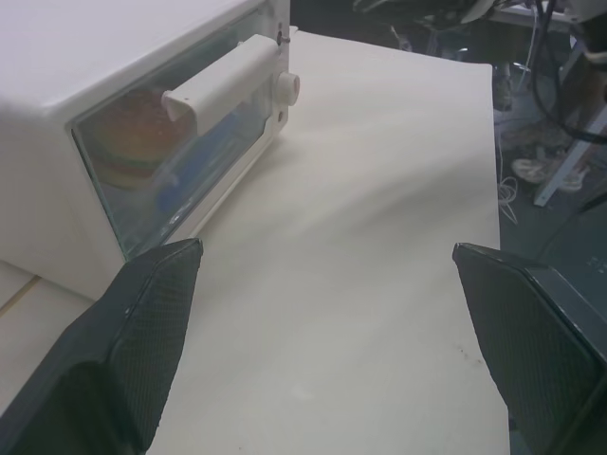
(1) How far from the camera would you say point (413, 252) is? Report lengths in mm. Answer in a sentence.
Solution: The camera sees point (413, 252) at a depth of 349 millimetres.
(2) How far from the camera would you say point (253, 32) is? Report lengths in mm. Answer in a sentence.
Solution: The camera sees point (253, 32) at a depth of 295 millimetres.
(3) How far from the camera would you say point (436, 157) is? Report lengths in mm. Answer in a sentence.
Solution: The camera sees point (436, 157) at a depth of 458 millimetres.
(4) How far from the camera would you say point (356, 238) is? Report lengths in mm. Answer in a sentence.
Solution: The camera sees point (356, 238) at a depth of 361 millimetres.
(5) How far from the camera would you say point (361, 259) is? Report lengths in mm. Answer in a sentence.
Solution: The camera sees point (361, 259) at a depth of 343 millimetres.
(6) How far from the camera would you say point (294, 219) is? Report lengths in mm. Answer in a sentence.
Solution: The camera sees point (294, 219) at a depth of 377 millimetres.
